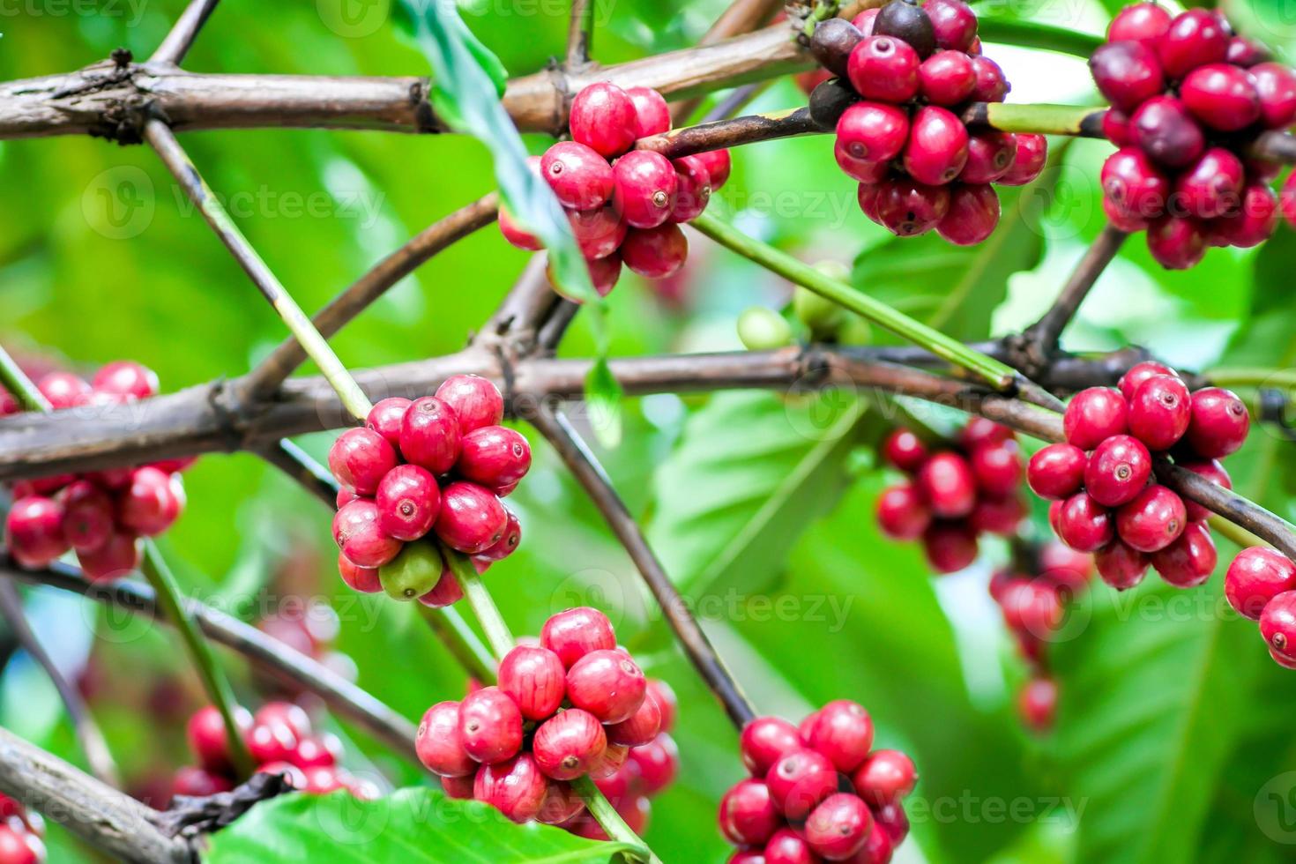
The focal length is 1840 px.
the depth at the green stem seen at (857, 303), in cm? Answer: 34.6 centimeters, roughly.
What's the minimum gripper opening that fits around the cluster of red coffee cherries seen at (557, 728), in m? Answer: Around 0.043 meters across.
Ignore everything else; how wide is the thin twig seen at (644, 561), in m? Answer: I'd estimate 0.005 meters.
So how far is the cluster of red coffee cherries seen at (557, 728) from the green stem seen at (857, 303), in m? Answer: I get 0.101 meters.
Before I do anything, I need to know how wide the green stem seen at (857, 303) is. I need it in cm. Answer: Approximately 0.4 centimeters.
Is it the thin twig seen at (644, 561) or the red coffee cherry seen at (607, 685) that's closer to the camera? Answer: The red coffee cherry is closer.
